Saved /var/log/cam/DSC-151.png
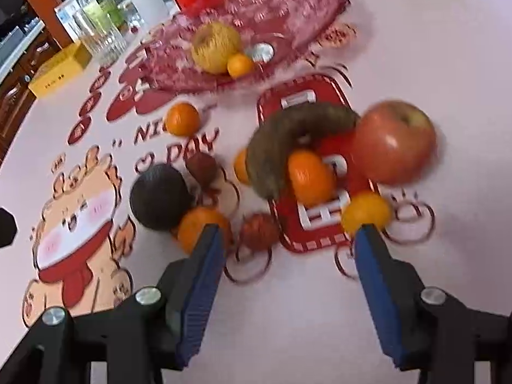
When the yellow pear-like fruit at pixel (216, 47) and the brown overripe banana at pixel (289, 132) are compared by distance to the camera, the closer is the brown overripe banana.
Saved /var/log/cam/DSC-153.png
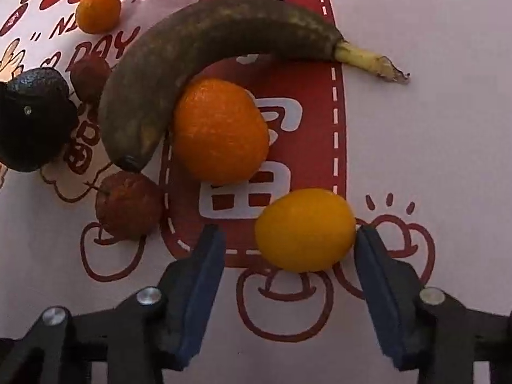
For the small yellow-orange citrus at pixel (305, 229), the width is 1.5 in.
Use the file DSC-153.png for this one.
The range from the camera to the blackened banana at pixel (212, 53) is 5.5 in.
